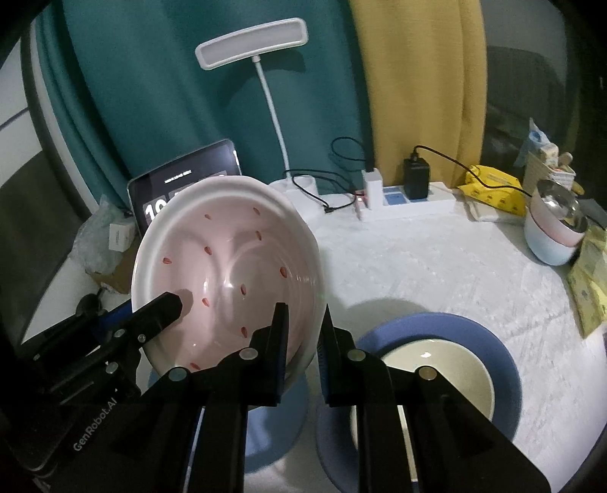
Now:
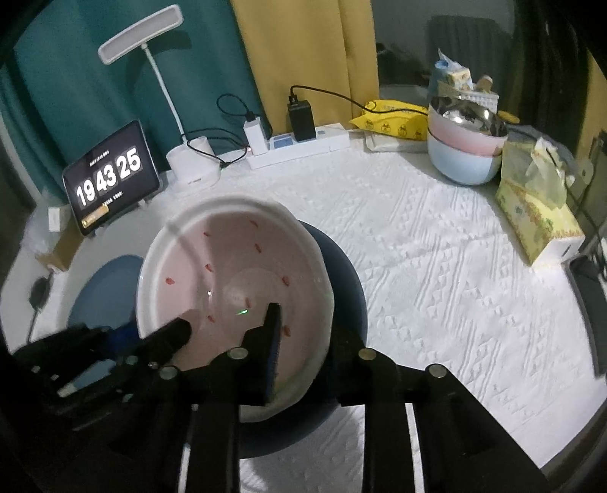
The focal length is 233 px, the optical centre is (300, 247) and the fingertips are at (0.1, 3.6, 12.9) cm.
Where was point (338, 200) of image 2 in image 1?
[457, 275]
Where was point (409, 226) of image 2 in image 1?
[512, 306]
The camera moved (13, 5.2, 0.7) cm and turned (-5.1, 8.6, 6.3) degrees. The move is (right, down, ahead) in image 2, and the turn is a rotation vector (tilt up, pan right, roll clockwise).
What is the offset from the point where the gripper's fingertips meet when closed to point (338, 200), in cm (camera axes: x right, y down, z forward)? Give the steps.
In image 1: (457, 275)
Lens distortion: too large to triangulate
Depth by eye ≈ 29.7 cm
Right of the camera ≈ 5.1 cm
Down from the camera ≈ -6.2 cm
From the fingertips = (right, down, depth) - fingertips = (5.1, -6.2, 29.7) - (0.1, 3.6, 12.9) = (5.0, -9.8, 16.8) cm
Between the fingers? no
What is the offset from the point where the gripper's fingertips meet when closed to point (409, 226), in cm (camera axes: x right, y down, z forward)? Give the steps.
In image 1: (512, 306)
Lens distortion: too large to triangulate
Depth by eye ≈ 24.4 cm
Right of the camera ≈ 12.4 cm
Down from the camera ≈ -2.5 cm
From the fingertips = (right, down, depth) - fingertips = (12.4, -2.5, 24.4) - (0.1, 3.6, 12.9) = (12.3, -6.1, 11.5) cm
Between the fingers? no
